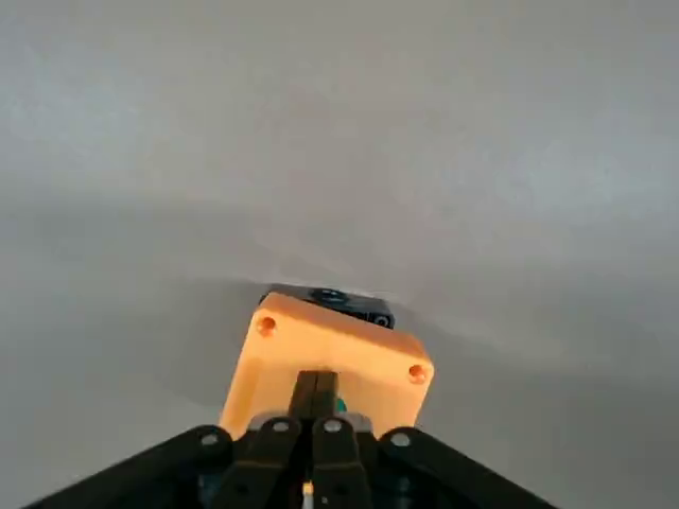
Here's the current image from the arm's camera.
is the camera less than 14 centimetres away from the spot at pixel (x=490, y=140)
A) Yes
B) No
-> B
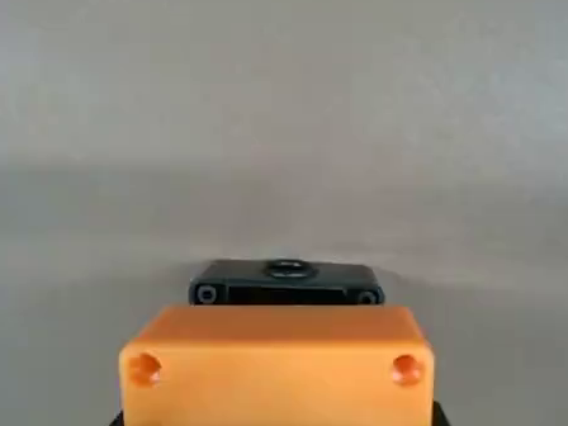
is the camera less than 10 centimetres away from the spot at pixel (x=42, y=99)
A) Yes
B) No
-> B
